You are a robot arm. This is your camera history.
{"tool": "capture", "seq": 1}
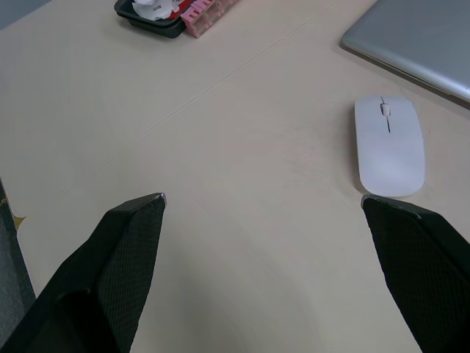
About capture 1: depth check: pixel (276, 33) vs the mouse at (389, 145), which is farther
Pixel (276, 33) is the more distant one.
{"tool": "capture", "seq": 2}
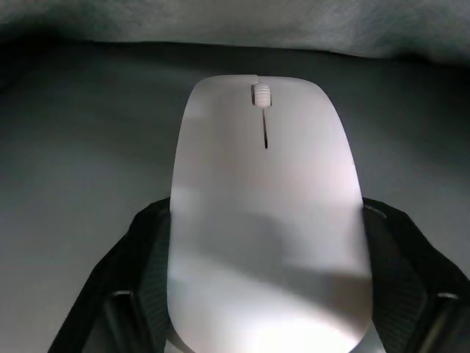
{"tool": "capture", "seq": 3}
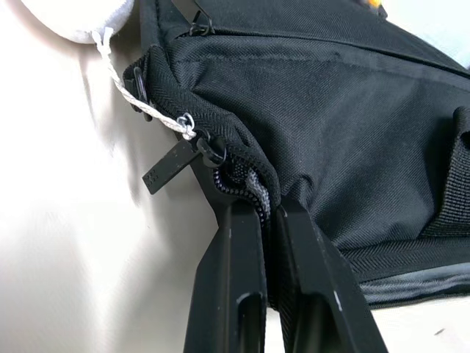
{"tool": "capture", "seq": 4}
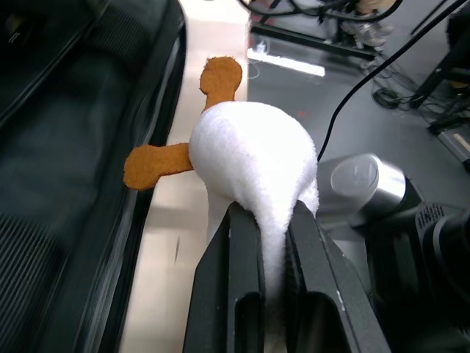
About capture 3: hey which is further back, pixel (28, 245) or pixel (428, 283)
Pixel (428, 283) lies farther out.
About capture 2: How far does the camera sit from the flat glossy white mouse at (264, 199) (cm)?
Close to 8.5 cm.
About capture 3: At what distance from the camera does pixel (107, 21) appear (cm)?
Estimated at 12.4 cm.
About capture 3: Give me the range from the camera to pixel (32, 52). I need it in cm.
About 11.9 cm from the camera.
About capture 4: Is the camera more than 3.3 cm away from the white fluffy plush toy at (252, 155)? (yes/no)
yes
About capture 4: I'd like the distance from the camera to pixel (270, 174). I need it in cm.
Depth: 7.5 cm.
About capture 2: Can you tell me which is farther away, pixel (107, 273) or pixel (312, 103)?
I think pixel (312, 103).
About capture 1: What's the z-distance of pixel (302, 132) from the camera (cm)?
Approximately 30.7 cm.
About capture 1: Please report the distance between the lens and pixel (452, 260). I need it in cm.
I'd estimate 6.1 cm.
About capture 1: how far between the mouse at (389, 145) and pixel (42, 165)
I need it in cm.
My estimate is 40.8 cm.
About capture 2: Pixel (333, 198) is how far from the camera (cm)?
Close to 8.6 cm.
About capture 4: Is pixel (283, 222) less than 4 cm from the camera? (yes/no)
no
